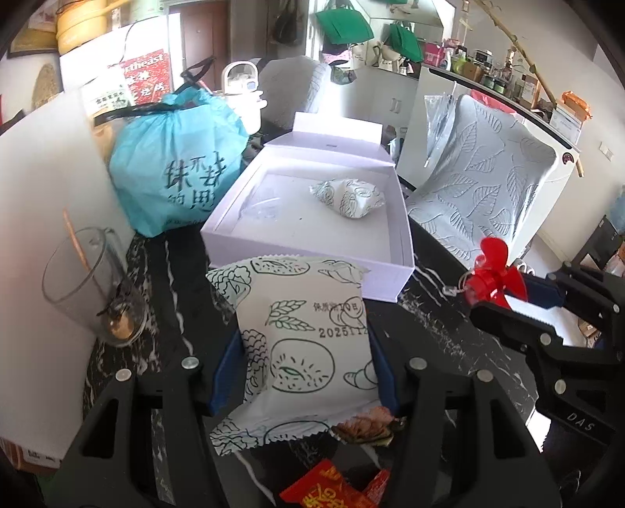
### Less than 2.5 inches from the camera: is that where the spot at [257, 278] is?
no

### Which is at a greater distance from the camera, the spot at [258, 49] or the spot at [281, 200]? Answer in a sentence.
The spot at [258, 49] is more distant.

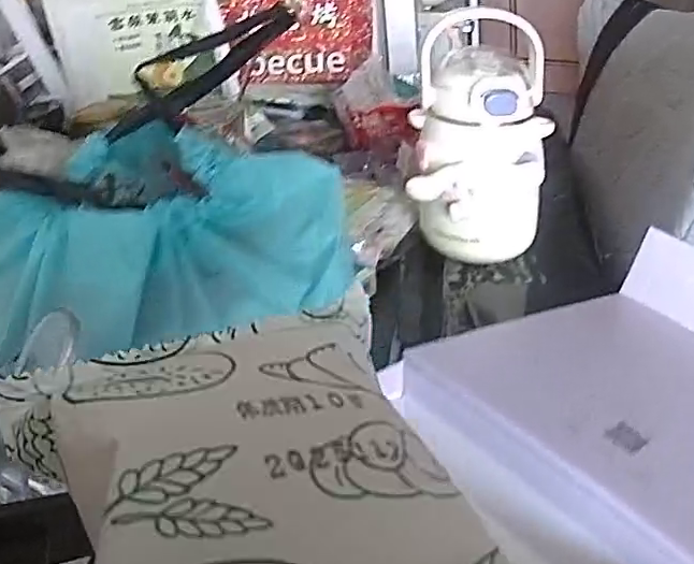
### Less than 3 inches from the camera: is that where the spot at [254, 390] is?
no

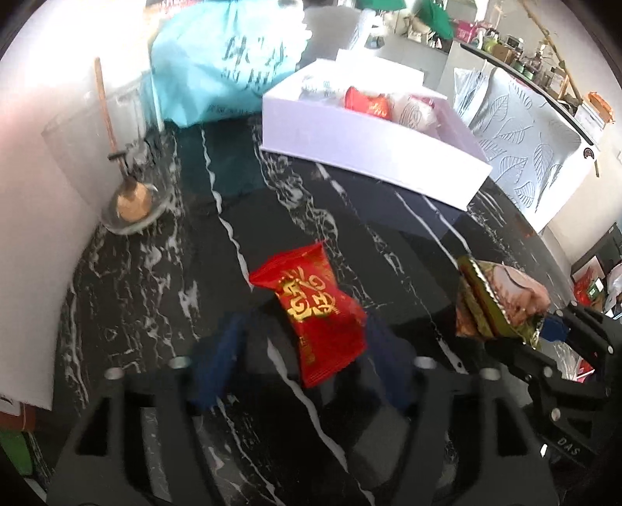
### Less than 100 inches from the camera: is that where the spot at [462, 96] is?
yes

